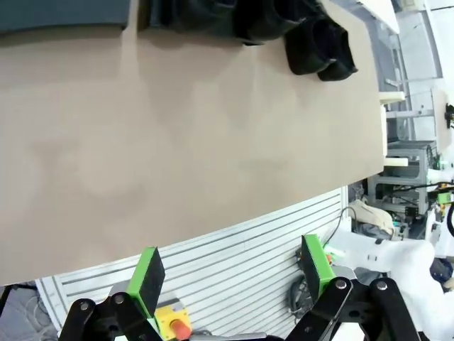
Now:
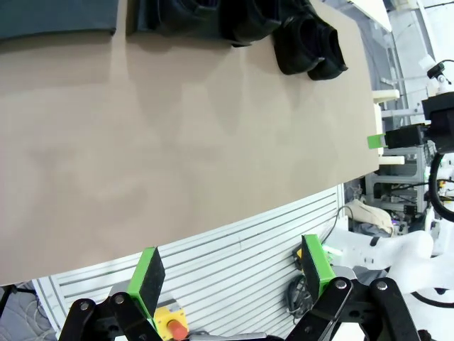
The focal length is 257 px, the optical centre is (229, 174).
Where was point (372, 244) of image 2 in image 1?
[375, 245]
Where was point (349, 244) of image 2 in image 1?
[351, 245]
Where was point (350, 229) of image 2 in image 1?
[352, 230]
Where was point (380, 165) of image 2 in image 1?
[384, 167]
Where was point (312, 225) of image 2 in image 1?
[316, 226]
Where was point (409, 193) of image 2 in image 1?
[411, 195]
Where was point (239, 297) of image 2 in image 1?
[242, 296]
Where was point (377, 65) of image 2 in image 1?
[381, 65]
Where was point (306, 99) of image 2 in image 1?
[316, 100]
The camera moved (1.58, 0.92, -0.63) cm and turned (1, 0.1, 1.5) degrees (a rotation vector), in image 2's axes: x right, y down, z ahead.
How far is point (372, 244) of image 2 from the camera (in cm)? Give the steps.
Match in image 1: (375, 245)
Lens distortion: too large to triangulate
Depth: about 74.8 cm
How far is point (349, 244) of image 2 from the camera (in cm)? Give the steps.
Match in image 1: (351, 245)
Lens distortion: too large to triangulate
Depth: about 80.8 cm
